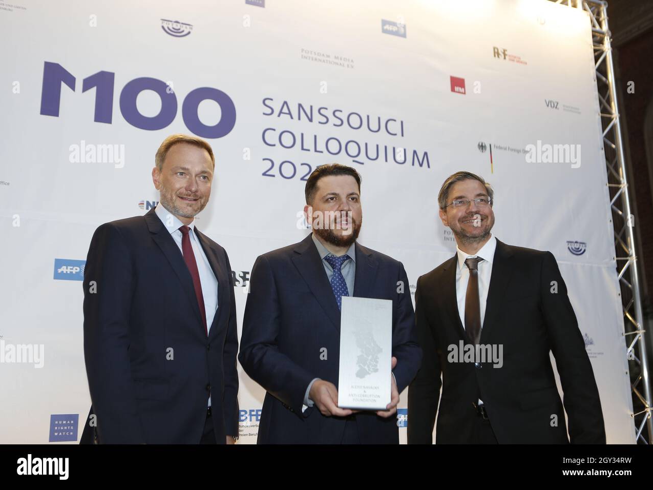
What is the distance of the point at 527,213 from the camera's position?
17.7ft

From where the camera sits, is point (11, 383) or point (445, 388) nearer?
point (445, 388)

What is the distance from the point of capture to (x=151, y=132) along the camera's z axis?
416 cm

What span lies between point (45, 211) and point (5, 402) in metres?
1.20

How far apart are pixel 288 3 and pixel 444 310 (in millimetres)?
3043

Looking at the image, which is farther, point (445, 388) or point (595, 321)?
point (595, 321)

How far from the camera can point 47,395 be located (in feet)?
11.9

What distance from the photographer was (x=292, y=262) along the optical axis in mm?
2732

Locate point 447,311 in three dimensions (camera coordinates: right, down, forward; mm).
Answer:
(624, 341, 3040)

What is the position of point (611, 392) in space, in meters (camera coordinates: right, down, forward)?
(2.56, 1.32, 5.31)

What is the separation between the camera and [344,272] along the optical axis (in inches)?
110

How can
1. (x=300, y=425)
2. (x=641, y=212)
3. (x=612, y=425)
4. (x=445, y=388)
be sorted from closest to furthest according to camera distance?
(x=300, y=425)
(x=445, y=388)
(x=612, y=425)
(x=641, y=212)

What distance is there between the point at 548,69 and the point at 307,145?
9.17ft

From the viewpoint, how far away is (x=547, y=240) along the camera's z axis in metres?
5.40

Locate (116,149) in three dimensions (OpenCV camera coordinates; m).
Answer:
(-1.44, -0.65, 4.04)

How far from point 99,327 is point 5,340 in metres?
1.70

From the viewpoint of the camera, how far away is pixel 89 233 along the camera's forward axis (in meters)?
3.90

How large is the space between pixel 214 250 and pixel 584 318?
12.8 feet

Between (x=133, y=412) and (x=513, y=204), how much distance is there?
4.08 meters

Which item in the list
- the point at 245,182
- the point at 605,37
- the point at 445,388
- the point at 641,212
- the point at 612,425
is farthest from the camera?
the point at 641,212

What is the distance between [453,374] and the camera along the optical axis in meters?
2.93

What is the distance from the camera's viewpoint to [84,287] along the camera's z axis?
241 cm

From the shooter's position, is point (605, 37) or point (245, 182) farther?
point (605, 37)
